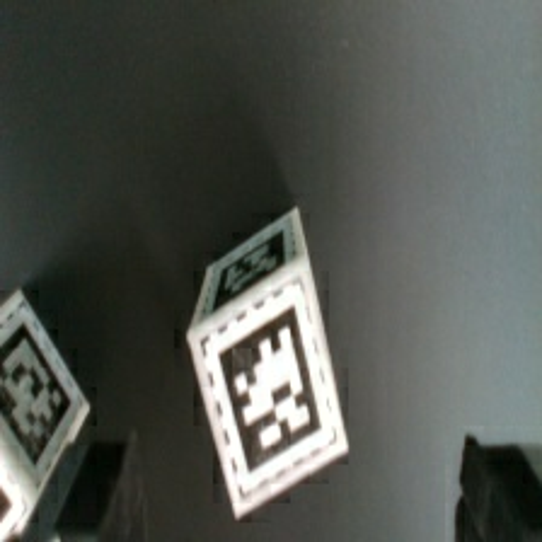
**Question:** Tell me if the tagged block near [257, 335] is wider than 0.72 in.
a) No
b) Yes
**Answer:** b

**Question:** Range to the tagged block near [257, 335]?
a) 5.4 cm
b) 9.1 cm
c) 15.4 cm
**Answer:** b

